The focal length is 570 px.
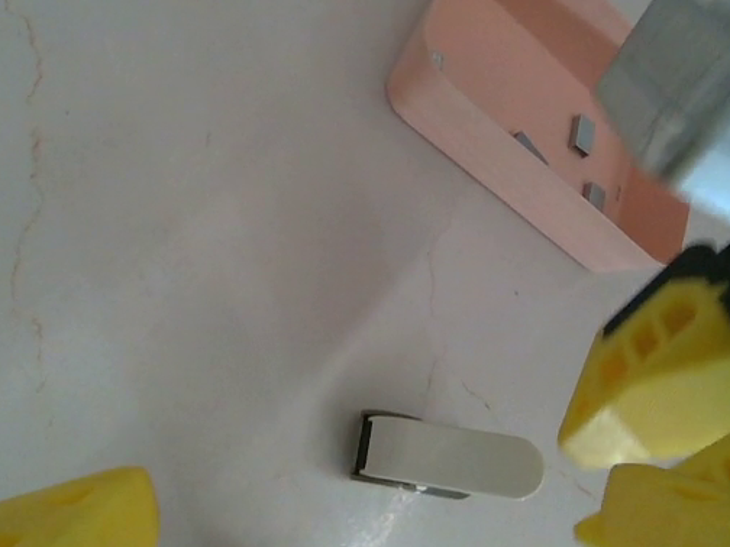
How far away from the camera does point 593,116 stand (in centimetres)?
35.6

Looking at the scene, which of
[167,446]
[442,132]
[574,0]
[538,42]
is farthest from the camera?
[538,42]

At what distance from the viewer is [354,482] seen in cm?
22.6

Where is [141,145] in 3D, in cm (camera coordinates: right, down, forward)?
(-8.4, -4.8, 21.4)

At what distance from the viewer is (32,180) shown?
0.193 meters

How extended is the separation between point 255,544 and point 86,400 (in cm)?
7.8

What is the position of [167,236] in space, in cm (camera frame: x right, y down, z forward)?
(-7.3, -1.4, 21.2)

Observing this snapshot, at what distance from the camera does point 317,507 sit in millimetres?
216

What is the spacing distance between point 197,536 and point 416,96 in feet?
0.652

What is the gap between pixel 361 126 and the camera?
267 mm

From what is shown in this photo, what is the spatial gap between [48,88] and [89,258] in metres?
0.063

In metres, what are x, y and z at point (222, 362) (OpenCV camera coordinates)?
(-0.053, 0.033, 0.211)

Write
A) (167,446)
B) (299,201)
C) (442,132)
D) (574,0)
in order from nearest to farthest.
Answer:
(167,446) < (299,201) < (442,132) < (574,0)

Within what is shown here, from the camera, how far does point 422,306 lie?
26.1 centimetres

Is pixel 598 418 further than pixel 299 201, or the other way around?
pixel 299 201

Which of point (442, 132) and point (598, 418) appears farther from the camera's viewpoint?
point (442, 132)

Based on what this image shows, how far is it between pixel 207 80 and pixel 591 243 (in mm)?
202

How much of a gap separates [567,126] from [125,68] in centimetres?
24.7

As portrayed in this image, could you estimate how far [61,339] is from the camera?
7.36 inches

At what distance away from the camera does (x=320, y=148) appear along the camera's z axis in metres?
0.254

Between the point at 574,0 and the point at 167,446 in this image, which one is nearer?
the point at 167,446

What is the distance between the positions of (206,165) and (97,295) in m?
0.066

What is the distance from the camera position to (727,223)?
41.4 cm
